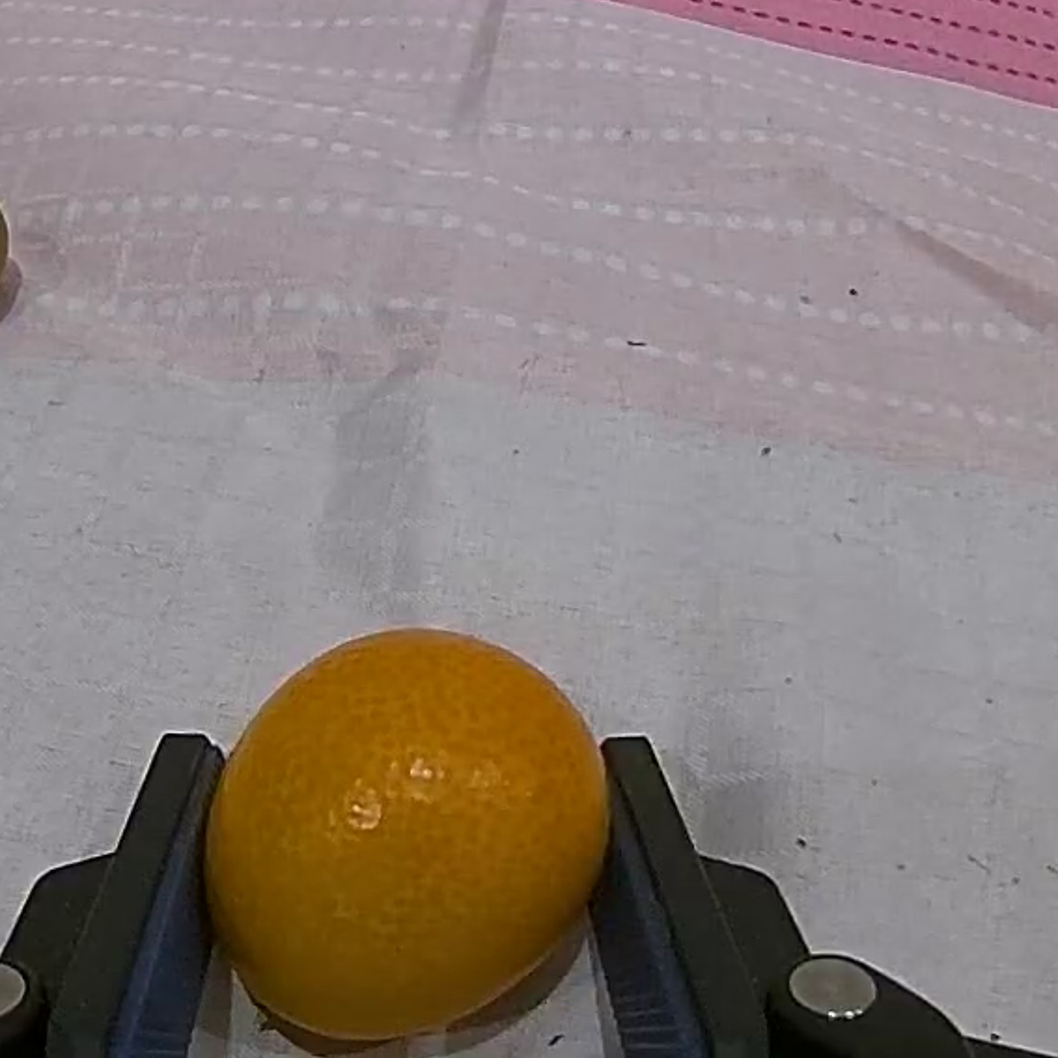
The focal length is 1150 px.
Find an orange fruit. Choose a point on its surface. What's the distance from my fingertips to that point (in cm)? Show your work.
Where the fingertips would meet: pixel (409, 798), depth ≈ 12.9 cm
Orange fruit: pixel (403, 844), depth ≈ 9.3 cm
Ahead = object depth − fingertip depth = 9.3 − 12.9 = -3.6 cm
Right of the fingertips ≈ -0.1 cm
Down from the fingertips ≈ -0.6 cm
Total distance = √(ahead² + right² + down²) = √((-3.6)² + (-0.1)² + (-0.6)²) = 3.7 cm
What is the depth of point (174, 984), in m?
0.089
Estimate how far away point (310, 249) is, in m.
0.186
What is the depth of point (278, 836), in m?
0.096
